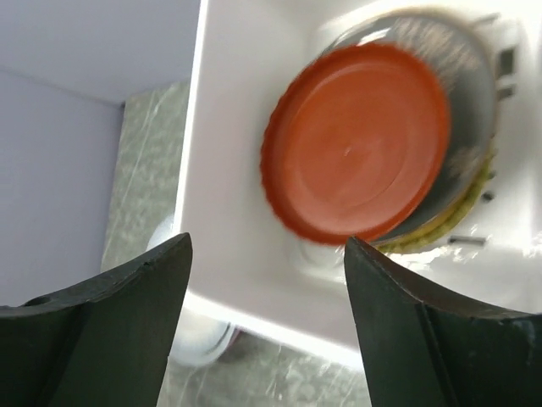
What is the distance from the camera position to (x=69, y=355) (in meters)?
0.06

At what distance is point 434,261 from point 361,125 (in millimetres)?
138

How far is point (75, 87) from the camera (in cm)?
69.9

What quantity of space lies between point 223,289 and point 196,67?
7.99 inches

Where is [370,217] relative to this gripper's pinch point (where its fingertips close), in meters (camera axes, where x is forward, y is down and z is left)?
(0.118, -0.006, -0.080)

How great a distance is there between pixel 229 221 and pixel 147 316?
0.23 metres

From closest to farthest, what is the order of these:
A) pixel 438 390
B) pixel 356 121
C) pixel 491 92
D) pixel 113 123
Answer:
pixel 438 390 → pixel 491 92 → pixel 356 121 → pixel 113 123

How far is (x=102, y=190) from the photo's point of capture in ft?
2.49

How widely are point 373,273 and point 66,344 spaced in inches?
3.12

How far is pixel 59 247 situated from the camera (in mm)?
696

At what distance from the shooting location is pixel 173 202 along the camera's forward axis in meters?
0.59

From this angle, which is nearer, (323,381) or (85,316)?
(85,316)

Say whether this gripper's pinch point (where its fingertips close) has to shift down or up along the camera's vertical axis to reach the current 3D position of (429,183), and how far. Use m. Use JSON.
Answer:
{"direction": "up", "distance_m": 0.031}

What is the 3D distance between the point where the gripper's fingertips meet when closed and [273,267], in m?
0.23

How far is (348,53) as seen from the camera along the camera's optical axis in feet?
0.96

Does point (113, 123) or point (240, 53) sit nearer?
point (240, 53)

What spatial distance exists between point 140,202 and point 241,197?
395 millimetres

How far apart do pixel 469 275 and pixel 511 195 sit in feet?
0.24

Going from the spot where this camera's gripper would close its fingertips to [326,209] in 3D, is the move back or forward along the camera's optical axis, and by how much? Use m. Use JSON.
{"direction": "forward", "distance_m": 0.146}

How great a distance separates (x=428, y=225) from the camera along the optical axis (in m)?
0.27

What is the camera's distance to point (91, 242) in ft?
2.44

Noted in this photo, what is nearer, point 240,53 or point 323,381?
point 240,53

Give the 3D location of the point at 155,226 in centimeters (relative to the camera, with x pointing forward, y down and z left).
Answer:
(61.5, 4.6, 22.6)

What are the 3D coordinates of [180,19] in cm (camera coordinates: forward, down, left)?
(44.7, -24.7, 13.1)

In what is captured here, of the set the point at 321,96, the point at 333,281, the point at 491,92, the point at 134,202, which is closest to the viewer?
the point at 491,92

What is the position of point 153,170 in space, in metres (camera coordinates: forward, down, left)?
(0.640, -0.059, 0.239)

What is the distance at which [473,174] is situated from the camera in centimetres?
23.1
